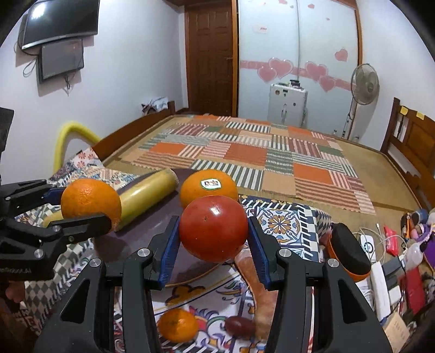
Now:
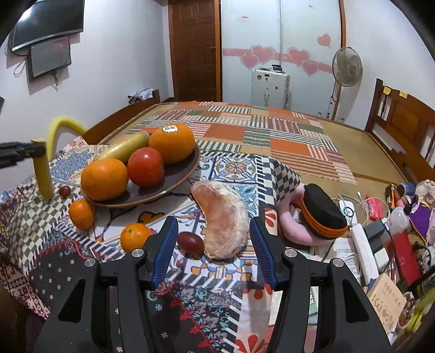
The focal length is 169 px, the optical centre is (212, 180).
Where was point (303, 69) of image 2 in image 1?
[321, 84]
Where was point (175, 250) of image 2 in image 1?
[222, 331]
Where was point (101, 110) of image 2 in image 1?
[113, 117]
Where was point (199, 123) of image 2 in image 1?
[218, 142]
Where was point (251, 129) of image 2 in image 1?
[272, 151]
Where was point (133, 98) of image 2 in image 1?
[147, 107]
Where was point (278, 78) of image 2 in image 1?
[296, 94]
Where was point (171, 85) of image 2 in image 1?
[185, 95]
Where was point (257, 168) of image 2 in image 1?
[301, 225]
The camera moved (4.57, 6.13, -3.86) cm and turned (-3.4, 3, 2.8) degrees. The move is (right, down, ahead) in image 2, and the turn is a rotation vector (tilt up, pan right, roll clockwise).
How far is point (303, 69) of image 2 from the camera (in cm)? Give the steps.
Same point in image 1: (321, 84)
Lens distortion: too large to triangulate
Depth by eye: about 142.0 cm
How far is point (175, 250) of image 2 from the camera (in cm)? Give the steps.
Same point in image 1: (222, 331)
Lens distortion: too large to triangulate
Depth by eye: about 15.3 cm
